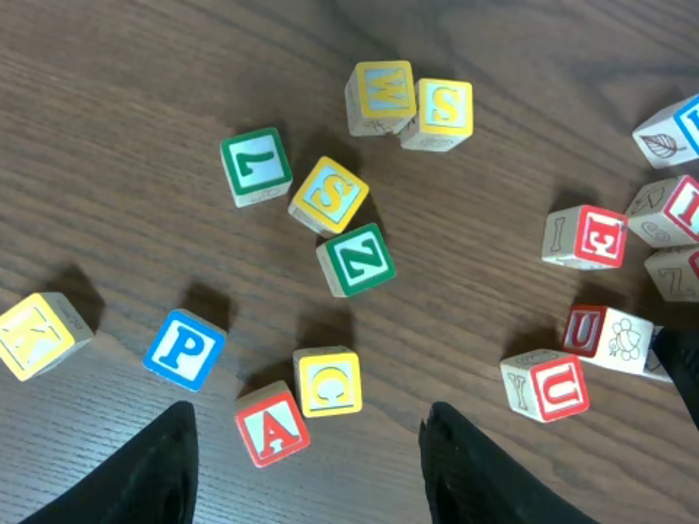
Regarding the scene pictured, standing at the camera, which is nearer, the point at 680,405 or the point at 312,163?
the point at 312,163

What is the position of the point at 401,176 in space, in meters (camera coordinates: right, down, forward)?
(0.029, -0.050, 0.282)

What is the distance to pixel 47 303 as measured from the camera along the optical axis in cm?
20.6

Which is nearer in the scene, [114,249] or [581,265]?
[114,249]

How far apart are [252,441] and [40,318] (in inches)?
4.52

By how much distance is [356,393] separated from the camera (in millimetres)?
236

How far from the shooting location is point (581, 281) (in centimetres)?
30.3

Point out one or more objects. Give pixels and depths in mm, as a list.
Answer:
- block (273, 427): 226 mm

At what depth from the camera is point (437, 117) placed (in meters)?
0.257

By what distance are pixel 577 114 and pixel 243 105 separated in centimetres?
20.9

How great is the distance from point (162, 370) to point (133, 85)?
6.15 inches

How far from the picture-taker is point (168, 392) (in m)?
0.244

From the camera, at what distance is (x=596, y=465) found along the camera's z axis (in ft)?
0.975

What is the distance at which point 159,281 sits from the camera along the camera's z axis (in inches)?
9.70

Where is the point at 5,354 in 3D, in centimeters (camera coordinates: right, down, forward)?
(-15.7, 4.2, 20.0)

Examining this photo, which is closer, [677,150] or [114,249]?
[114,249]

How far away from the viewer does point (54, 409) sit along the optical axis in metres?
0.230

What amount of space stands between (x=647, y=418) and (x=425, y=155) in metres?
0.213
